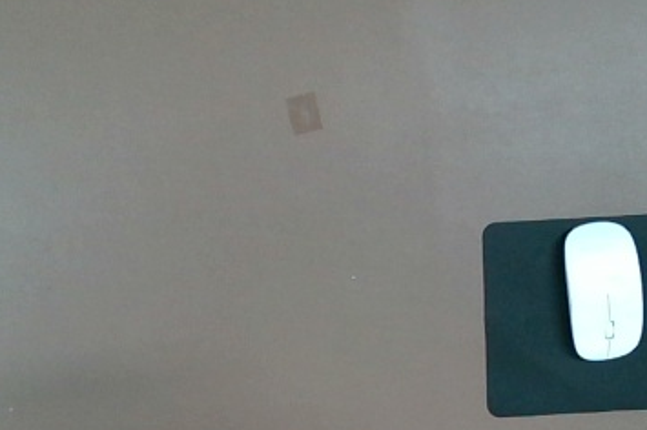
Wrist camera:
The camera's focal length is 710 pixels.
Set the gripper width for the mouse near (602, 266): how wide is it? 0.060 meters
How much length does the mouse near (602, 266) have? 0.112 meters
Depth reading at the mouse near (602, 266)? 0.563 meters
